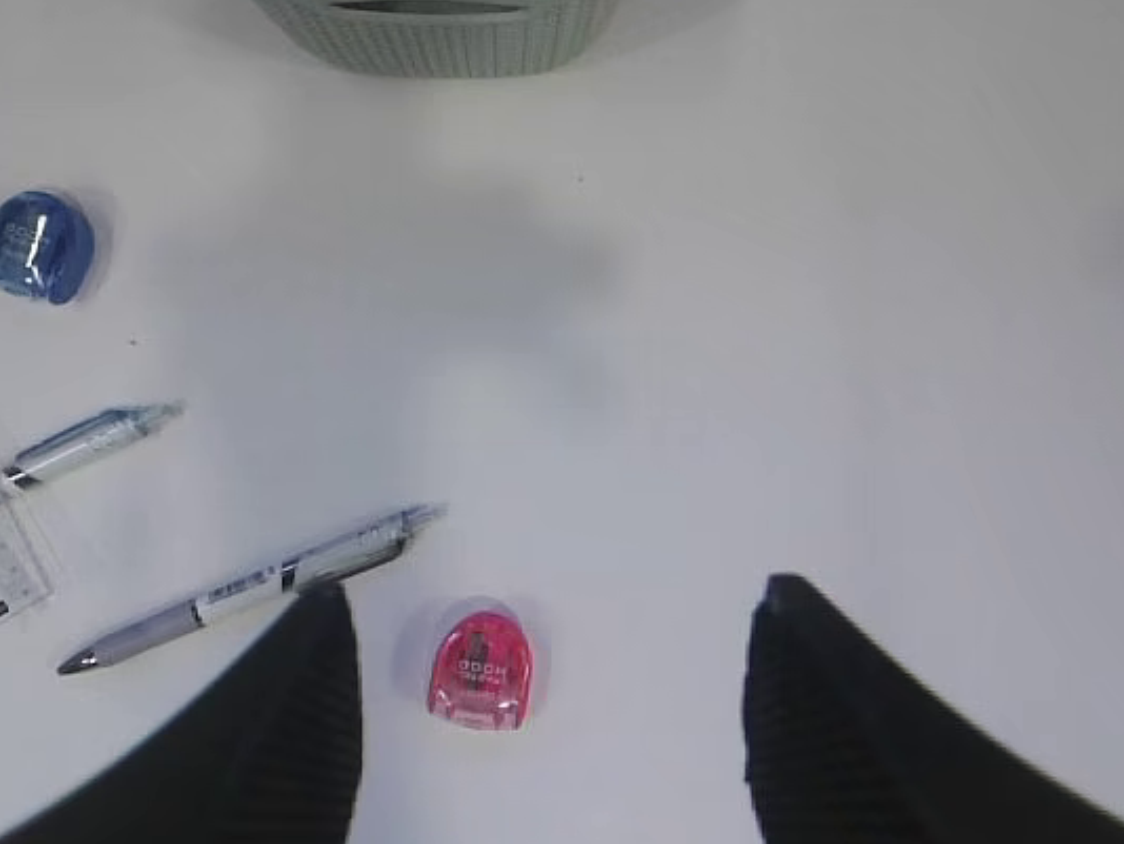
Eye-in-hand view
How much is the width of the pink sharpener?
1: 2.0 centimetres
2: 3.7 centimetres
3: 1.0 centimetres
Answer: 2: 3.7 centimetres
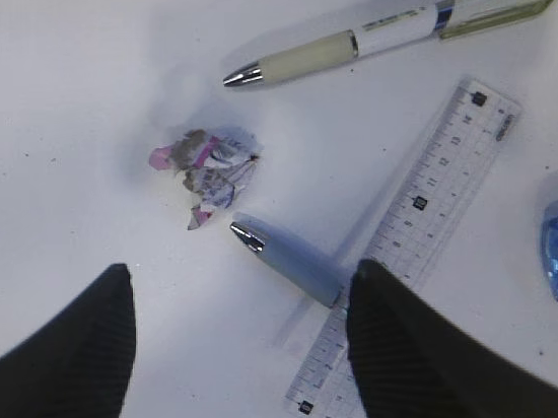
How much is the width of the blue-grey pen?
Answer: 1.3 centimetres
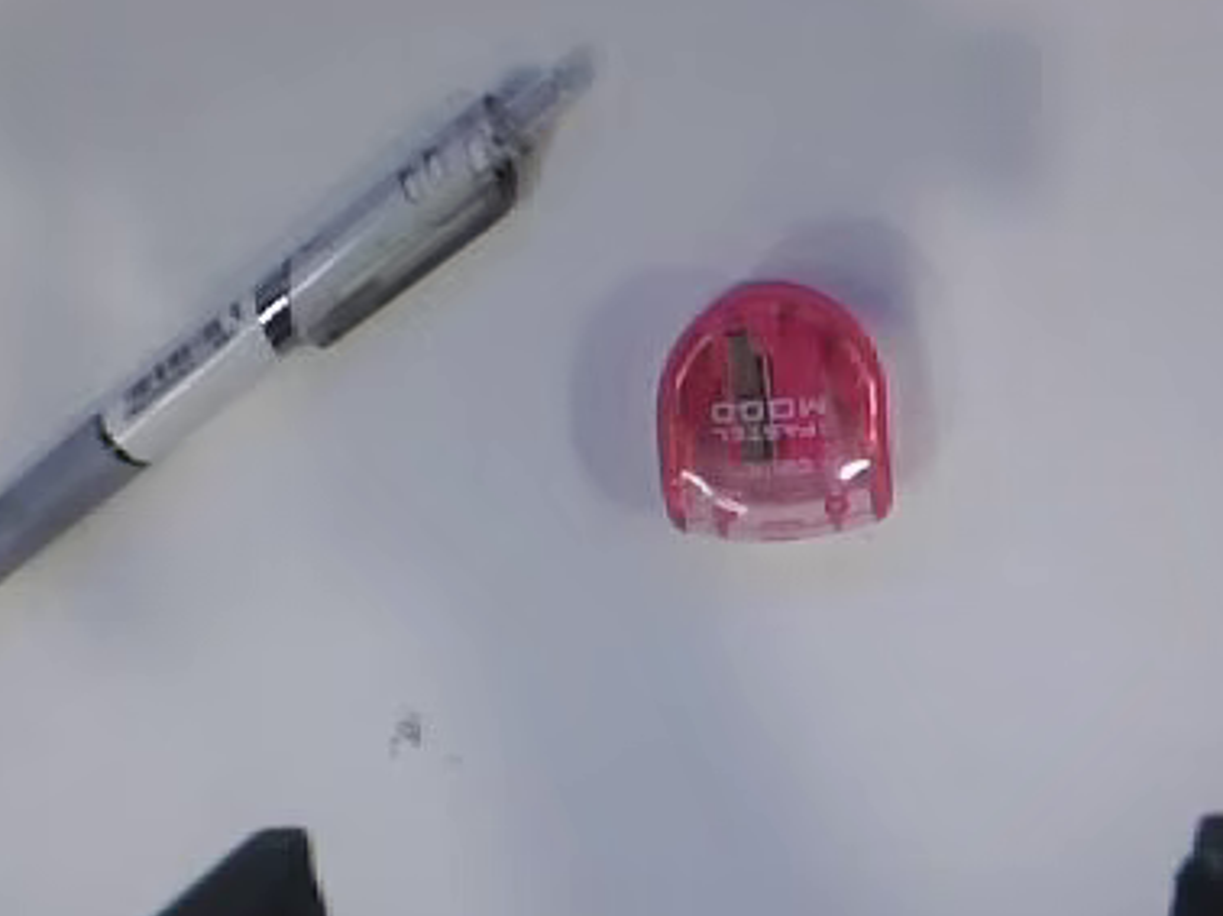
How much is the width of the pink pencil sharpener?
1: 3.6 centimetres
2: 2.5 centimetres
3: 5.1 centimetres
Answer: 1: 3.6 centimetres
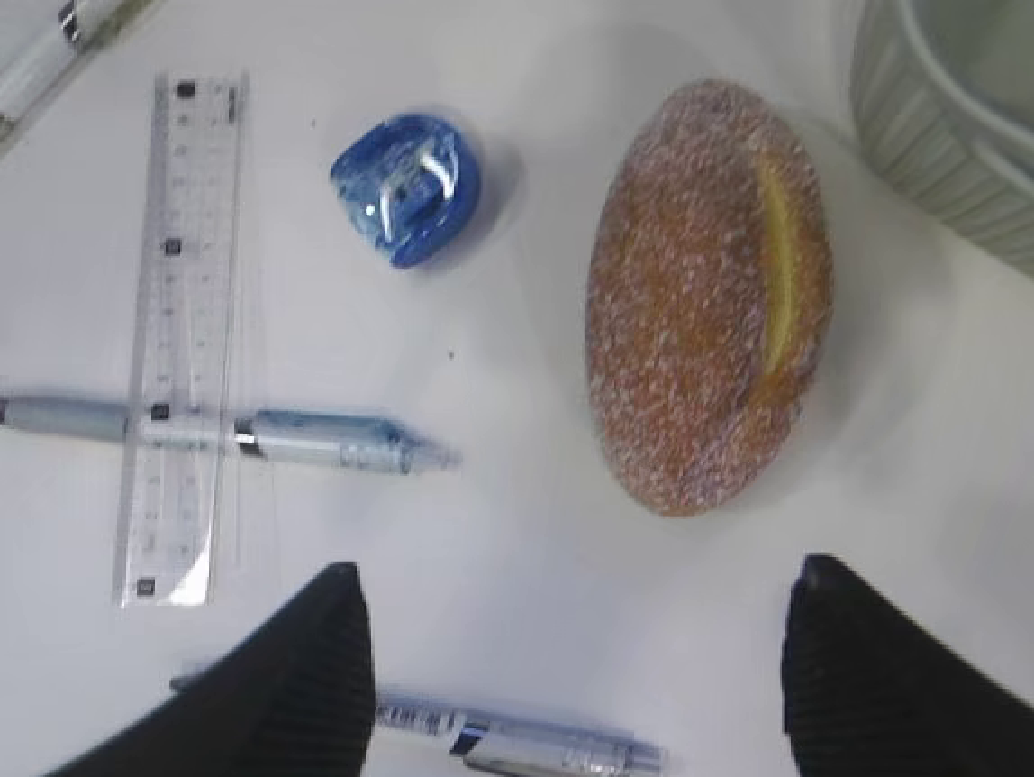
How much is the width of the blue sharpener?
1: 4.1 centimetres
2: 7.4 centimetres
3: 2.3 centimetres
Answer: 1: 4.1 centimetres
